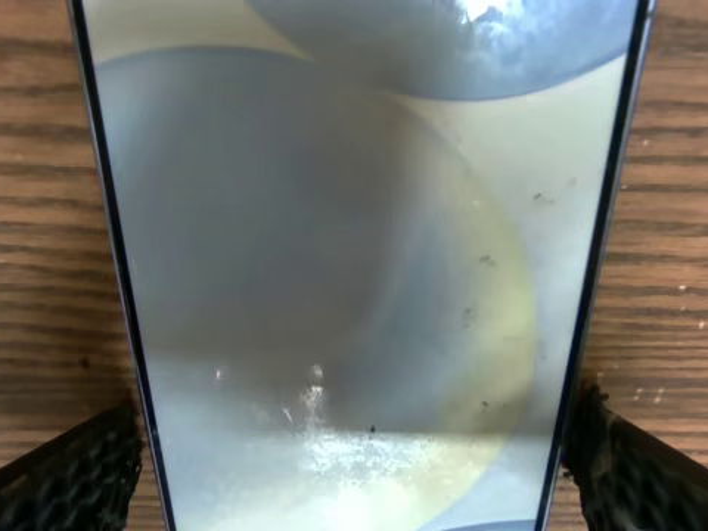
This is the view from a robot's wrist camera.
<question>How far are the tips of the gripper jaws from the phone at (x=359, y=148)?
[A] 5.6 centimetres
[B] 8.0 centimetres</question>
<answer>A</answer>
